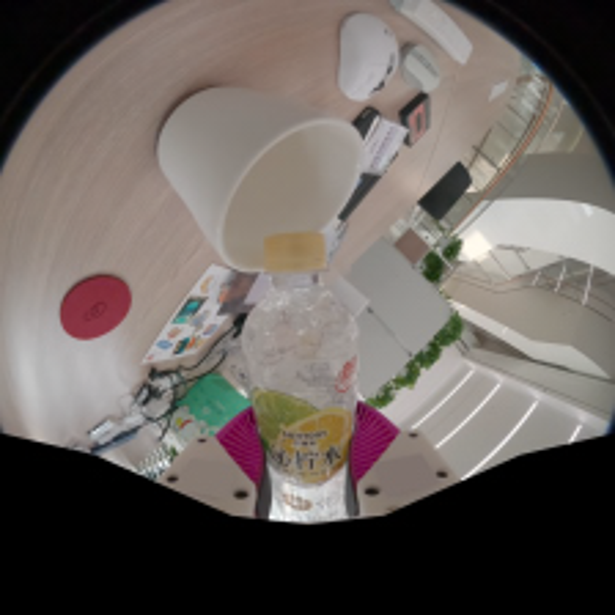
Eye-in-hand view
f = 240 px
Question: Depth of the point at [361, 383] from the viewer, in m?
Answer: ~2.863 m

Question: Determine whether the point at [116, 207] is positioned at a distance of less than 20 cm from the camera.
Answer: yes

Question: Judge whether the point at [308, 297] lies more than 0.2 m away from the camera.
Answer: no

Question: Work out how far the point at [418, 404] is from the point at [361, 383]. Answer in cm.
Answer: ~639.3 cm

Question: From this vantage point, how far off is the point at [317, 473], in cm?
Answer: ~10.3 cm

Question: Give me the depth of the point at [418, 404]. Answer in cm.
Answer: ~758.9 cm

